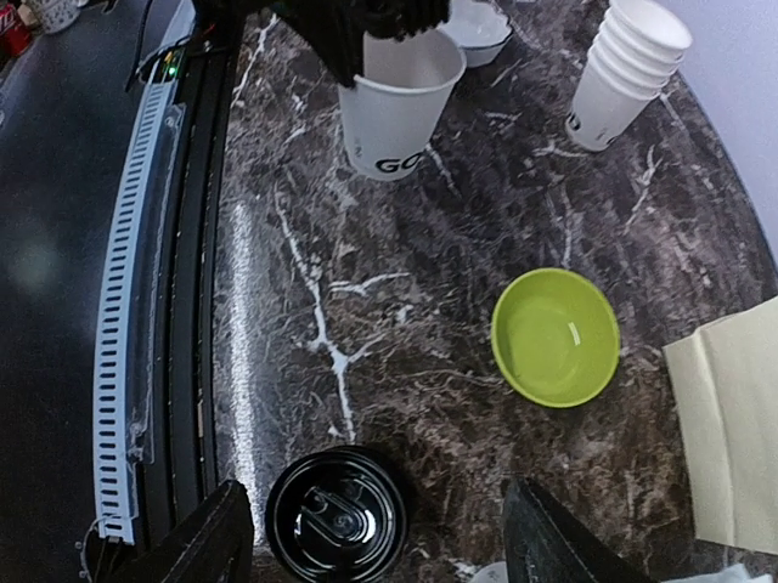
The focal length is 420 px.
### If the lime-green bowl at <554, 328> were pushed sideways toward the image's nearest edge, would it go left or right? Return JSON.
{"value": "right"}

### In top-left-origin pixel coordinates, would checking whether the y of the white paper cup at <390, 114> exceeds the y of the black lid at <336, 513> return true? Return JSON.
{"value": "no"}

